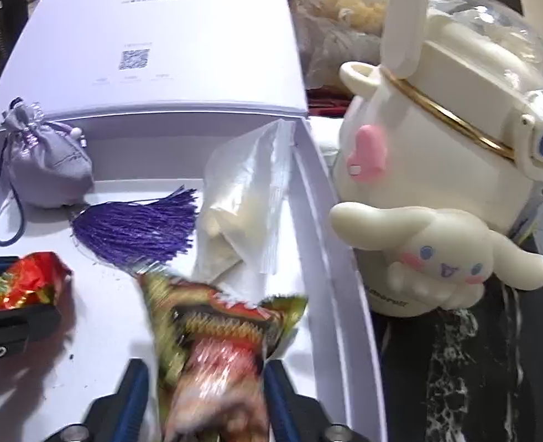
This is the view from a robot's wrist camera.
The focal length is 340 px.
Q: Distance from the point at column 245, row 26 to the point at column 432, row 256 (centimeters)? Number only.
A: 20
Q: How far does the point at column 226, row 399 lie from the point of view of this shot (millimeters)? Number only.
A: 86
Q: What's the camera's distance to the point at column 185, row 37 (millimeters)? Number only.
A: 213
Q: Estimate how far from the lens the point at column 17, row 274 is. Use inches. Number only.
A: 5
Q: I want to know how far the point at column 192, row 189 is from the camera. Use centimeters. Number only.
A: 22
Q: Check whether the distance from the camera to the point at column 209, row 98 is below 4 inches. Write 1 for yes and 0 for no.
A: 0
